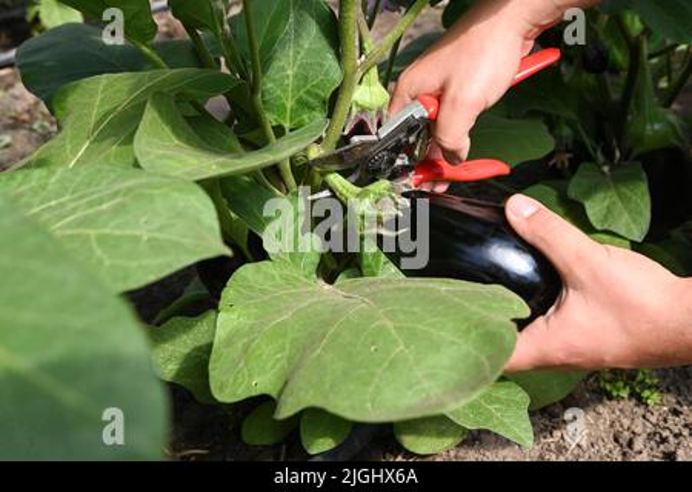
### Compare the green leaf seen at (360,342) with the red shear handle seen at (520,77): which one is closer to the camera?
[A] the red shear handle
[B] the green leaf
[B]

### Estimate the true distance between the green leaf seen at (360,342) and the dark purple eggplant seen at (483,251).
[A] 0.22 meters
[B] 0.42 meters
[A]

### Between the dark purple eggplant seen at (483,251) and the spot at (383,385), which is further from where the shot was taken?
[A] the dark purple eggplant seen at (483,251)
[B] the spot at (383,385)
[A]

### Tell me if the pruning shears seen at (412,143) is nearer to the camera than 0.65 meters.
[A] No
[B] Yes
[A]

